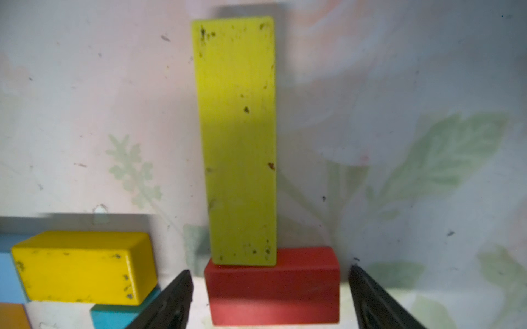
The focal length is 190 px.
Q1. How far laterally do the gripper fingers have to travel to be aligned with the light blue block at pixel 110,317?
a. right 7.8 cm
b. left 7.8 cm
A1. b

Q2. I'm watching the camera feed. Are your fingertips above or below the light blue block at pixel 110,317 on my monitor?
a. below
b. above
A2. b

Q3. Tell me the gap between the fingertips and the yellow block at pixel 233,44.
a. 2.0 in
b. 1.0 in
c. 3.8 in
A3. c

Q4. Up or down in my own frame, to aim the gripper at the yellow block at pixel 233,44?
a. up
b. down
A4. a

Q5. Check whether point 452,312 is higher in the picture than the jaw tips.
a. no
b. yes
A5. a

